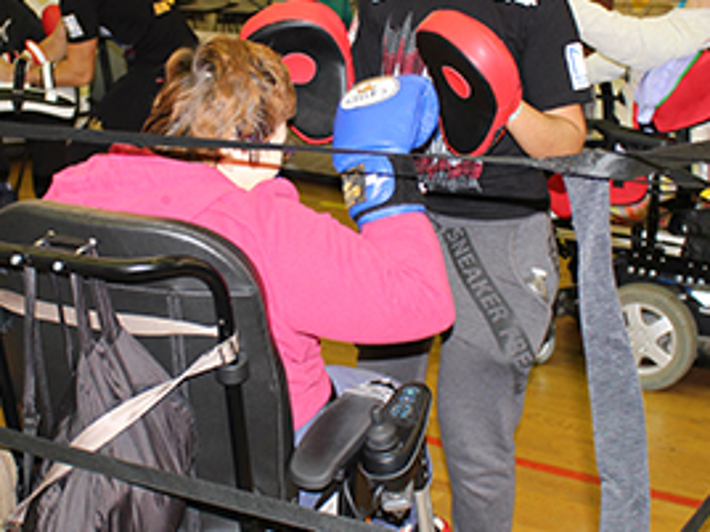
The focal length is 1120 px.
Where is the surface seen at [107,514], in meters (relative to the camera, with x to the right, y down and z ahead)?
(-0.26, 0.26, 1.17)

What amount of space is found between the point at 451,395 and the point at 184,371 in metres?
0.67

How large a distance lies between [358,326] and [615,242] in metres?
2.40

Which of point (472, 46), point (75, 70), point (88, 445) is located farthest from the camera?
point (75, 70)

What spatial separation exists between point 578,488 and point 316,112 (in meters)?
1.33

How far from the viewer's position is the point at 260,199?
4.47ft

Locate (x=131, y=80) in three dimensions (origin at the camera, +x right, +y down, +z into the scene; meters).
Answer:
(-0.71, -0.59, 3.52)

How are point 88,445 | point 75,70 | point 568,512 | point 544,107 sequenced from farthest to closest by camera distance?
point 75,70 > point 568,512 > point 544,107 > point 88,445

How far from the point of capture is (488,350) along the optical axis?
5.89ft

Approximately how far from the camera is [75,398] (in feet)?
4.05

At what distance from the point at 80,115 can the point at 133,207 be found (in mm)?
3133

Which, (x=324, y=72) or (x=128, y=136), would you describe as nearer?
(x=128, y=136)

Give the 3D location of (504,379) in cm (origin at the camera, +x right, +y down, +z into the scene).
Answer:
(24, 18, 181)

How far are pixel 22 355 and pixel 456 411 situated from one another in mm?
742

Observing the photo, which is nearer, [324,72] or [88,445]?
[88,445]

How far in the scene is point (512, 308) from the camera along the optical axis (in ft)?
5.85

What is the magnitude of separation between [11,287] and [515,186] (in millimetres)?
805

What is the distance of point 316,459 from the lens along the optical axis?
4.26 feet

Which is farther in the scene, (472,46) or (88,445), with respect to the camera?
(472,46)

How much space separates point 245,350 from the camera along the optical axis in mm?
1248

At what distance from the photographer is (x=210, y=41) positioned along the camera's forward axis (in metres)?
1.47

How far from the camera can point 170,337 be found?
1.28 meters

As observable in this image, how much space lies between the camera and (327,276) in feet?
4.37
